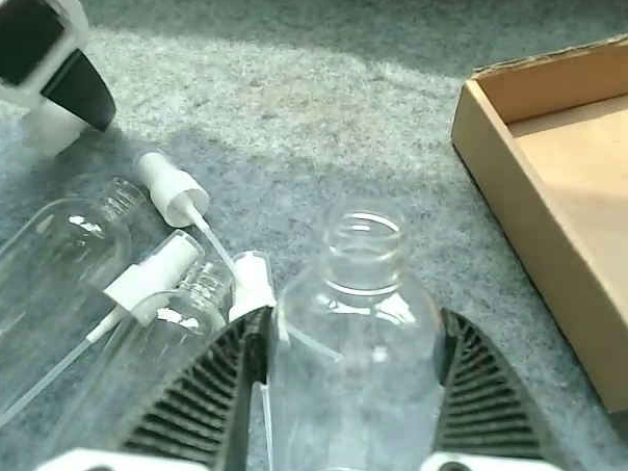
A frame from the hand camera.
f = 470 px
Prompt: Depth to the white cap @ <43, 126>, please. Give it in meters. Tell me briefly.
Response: Depth: 0.262 meters.

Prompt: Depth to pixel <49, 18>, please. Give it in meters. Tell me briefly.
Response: Depth: 0.168 meters.

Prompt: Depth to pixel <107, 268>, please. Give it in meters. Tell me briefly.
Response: Depth: 0.223 meters.

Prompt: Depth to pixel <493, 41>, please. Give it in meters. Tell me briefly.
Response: Depth: 0.293 meters.

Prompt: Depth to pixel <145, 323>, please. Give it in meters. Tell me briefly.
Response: Depth: 0.206 meters.

